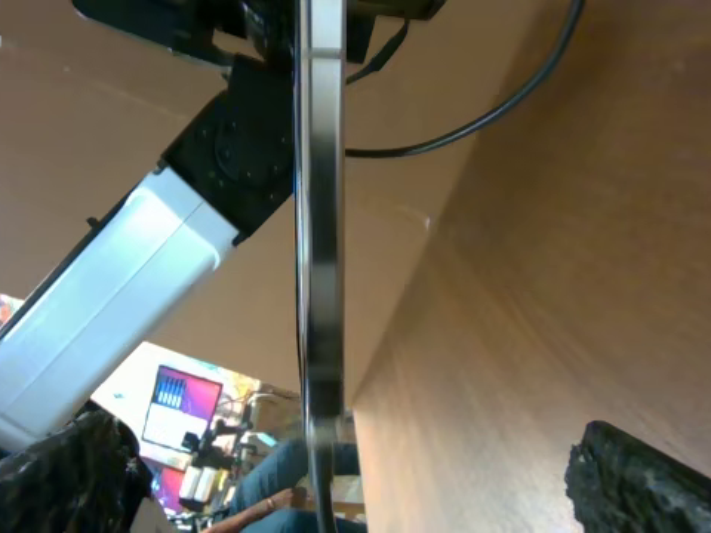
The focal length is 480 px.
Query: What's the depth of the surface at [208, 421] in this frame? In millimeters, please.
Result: Looks like 2593 mm.
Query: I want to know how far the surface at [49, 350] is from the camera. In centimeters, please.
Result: Estimated at 25.4 cm.
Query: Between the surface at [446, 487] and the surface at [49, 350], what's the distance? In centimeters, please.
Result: Roughly 41.0 cm in a straight line.
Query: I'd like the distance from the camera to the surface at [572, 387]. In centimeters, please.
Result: The camera is 38.3 cm from the surface at [572, 387].
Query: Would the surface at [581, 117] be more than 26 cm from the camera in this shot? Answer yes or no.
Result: yes
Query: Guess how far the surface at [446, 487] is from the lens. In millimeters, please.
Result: Around 508 mm.
